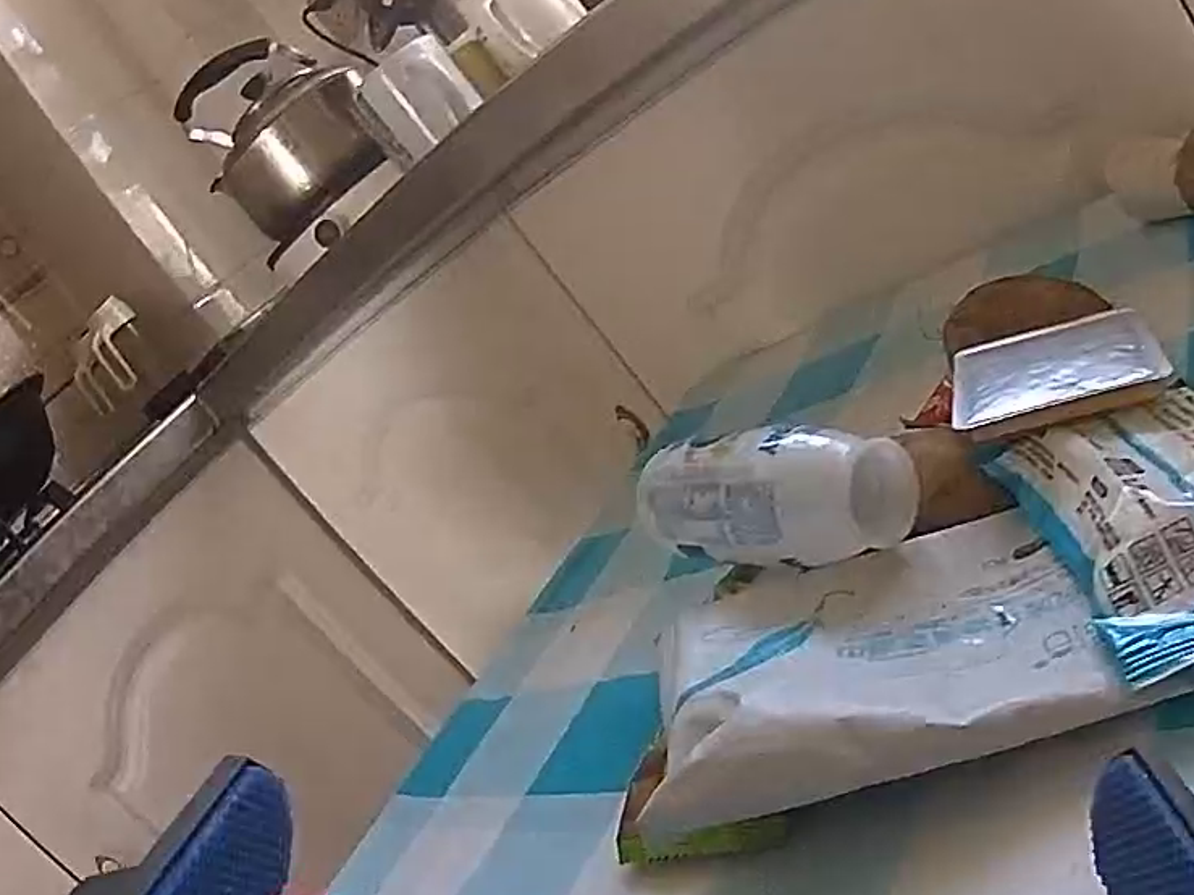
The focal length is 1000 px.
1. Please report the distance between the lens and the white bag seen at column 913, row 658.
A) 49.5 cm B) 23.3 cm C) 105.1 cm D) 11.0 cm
B
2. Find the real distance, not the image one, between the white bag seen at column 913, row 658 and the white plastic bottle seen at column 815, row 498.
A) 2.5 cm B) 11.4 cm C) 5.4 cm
C
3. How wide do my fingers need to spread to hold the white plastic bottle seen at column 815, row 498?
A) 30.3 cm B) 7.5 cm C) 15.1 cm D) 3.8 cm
D
